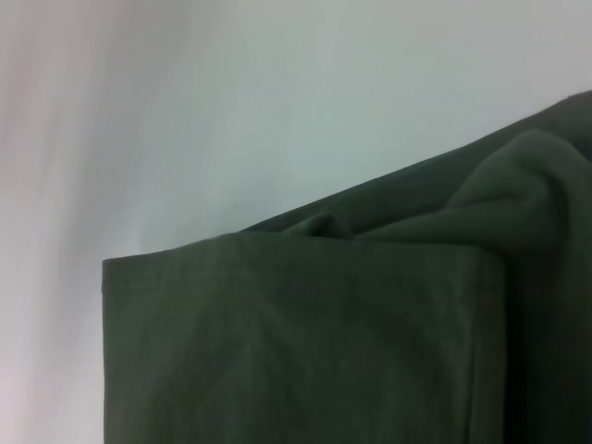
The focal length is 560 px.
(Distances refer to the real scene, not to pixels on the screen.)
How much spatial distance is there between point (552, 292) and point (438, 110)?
0.098m

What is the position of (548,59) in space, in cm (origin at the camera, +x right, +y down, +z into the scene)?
(10.4, -6.9, 23.9)

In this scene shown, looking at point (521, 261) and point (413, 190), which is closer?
point (521, 261)

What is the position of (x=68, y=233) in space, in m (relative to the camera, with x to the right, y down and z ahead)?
(-0.176, 0.007, 0.428)

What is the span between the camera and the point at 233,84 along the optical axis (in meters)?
0.352

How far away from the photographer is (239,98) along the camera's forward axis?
0.347 metres

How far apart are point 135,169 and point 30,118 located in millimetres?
181

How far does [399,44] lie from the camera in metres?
0.285

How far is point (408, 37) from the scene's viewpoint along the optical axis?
0.282m

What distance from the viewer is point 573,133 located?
0.223 meters

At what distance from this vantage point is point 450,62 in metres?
0.266

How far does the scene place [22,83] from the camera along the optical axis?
0.532 m

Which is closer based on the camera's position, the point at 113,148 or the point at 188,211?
the point at 188,211

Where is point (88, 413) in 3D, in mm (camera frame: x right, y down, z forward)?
(-141, 125, 376)

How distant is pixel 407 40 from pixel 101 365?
0.281 meters

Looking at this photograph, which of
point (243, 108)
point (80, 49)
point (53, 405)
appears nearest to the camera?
point (243, 108)

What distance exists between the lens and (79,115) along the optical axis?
45.7 centimetres

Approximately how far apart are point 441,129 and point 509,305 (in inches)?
3.43

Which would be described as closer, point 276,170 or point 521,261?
point 521,261

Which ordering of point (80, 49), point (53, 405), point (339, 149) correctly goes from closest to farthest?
1. point (339, 149)
2. point (53, 405)
3. point (80, 49)

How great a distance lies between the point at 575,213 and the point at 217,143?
0.693 ft

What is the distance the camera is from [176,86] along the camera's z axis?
38.6 centimetres

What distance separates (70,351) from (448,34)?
32.4 cm
